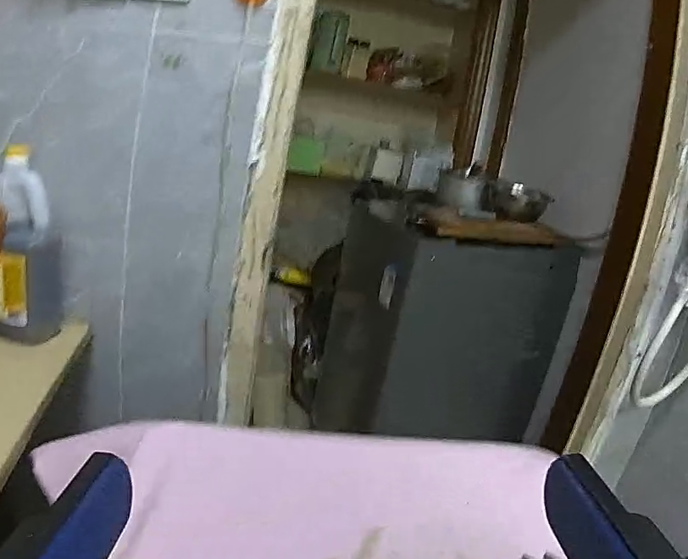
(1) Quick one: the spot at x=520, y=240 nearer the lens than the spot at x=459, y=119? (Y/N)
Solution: Y
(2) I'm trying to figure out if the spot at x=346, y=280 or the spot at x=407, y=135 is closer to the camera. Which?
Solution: spot at x=346, y=280
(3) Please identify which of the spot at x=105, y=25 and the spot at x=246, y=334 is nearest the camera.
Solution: spot at x=105, y=25
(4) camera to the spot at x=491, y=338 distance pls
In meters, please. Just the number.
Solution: 1.26
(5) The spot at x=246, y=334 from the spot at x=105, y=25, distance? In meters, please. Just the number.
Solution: 0.49
